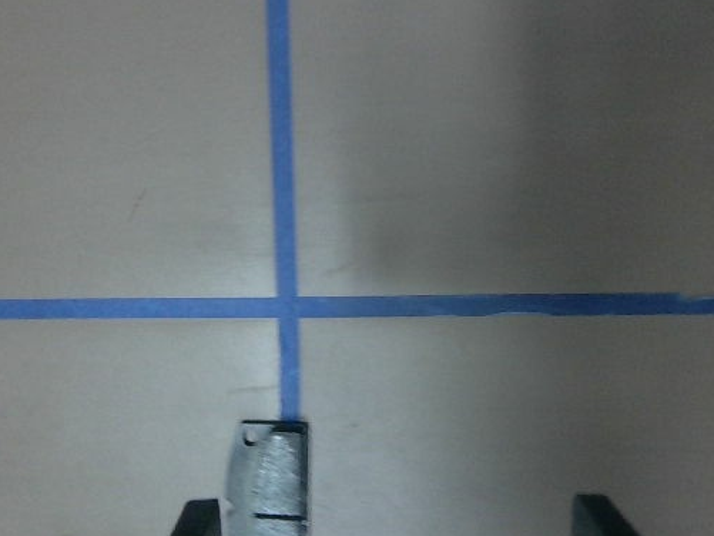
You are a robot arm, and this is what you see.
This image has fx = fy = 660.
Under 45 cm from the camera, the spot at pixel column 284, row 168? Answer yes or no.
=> yes
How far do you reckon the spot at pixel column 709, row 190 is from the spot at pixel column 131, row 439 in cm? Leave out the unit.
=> 29.3
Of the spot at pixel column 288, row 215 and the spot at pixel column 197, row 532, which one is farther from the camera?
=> spot at pixel column 288, row 215
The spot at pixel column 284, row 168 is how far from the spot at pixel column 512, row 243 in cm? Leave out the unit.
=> 10.8
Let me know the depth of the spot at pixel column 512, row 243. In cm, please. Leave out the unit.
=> 29.8
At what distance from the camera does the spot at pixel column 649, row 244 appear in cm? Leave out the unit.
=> 29.4
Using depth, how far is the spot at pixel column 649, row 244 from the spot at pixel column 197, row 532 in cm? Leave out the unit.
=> 23.8
